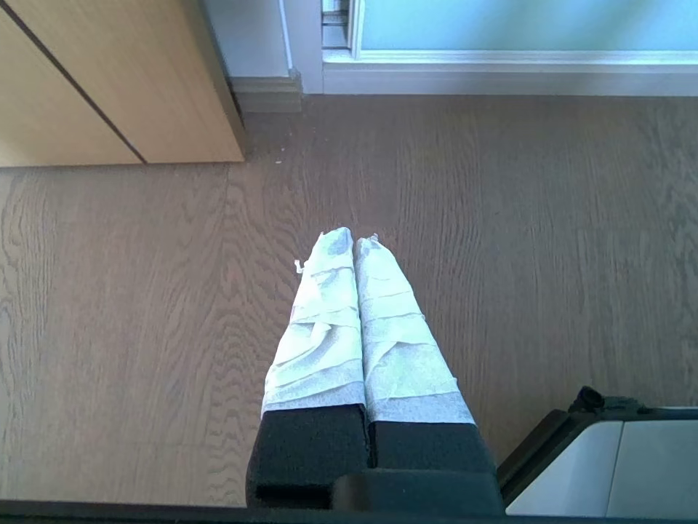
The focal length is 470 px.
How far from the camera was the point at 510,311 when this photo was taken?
27.84 inches

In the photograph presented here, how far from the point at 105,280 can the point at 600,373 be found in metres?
0.727

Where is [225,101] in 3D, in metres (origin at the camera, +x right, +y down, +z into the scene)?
(-0.156, -0.200, 0.581)

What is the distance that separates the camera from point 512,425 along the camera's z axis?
0.670 metres

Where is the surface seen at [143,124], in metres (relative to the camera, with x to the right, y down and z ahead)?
(-0.267, -0.179, 0.593)

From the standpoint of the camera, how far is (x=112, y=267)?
686mm

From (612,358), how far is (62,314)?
0.798 m

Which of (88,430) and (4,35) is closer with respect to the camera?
(4,35)

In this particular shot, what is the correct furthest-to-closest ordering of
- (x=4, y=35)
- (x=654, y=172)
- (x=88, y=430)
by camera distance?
(x=654, y=172) > (x=88, y=430) > (x=4, y=35)

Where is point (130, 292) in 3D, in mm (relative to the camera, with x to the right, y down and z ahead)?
(-327, 46, 679)

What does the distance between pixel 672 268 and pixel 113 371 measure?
829mm

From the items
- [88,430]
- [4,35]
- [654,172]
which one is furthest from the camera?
[654,172]

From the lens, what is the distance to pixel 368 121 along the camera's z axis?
76.5 cm

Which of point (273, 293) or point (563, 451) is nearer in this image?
point (563, 451)

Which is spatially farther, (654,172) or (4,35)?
(654,172)

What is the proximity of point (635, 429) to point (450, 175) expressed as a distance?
1.439 ft

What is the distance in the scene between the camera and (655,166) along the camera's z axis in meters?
0.773

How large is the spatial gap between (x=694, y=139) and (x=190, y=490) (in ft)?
3.003

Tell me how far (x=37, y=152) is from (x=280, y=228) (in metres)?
0.371

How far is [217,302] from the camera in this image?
0.684 metres

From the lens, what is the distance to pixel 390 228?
725 millimetres

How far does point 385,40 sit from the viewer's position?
694 mm

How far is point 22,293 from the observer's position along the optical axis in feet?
2.193
